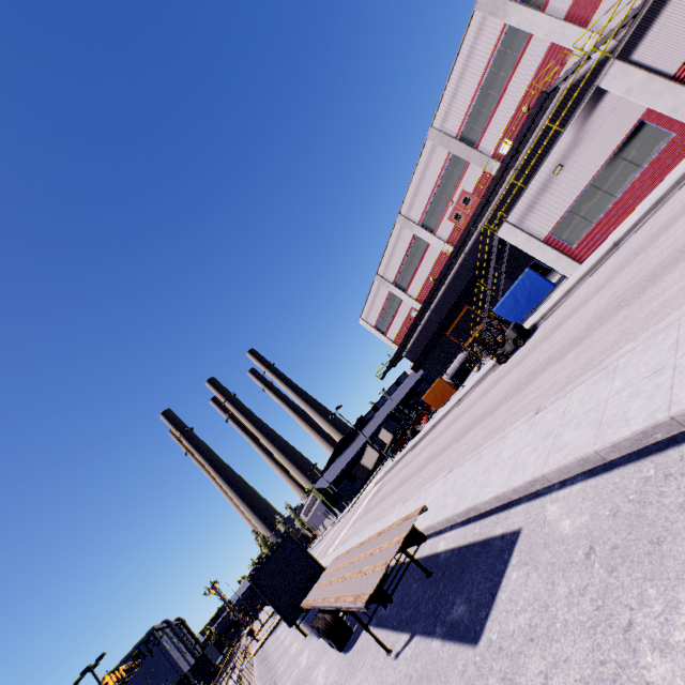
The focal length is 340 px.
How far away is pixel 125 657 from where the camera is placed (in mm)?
66250

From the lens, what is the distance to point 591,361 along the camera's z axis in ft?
28.8

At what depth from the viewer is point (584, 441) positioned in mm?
5734

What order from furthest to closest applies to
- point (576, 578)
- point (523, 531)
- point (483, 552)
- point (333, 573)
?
point (333, 573)
point (483, 552)
point (523, 531)
point (576, 578)

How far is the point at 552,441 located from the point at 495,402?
9.18 meters

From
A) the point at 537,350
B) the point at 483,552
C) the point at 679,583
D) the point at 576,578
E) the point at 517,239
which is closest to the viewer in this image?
the point at 679,583

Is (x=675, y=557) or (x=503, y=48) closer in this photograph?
(x=675, y=557)

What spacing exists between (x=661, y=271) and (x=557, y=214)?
12.2 m

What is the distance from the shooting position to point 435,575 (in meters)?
8.70

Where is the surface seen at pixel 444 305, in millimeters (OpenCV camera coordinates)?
(11042, -3989, 37000)

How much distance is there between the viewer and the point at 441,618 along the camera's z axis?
6938mm

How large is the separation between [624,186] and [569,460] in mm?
17761

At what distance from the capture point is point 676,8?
13.0 m

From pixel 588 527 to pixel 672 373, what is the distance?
254 centimetres

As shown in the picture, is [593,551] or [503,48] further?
[503,48]

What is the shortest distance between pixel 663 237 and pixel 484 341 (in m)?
11.4

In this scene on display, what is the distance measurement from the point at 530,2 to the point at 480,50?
133 inches

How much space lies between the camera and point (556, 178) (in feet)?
59.8

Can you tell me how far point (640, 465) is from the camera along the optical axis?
4.96 m

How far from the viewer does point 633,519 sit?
4398 millimetres

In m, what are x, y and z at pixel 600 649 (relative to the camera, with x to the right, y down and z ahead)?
(2.71, 3.22, 3.60)

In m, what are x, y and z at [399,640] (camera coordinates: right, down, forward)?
(1.32, 6.87, 7.89)

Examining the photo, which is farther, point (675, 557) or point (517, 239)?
point (517, 239)
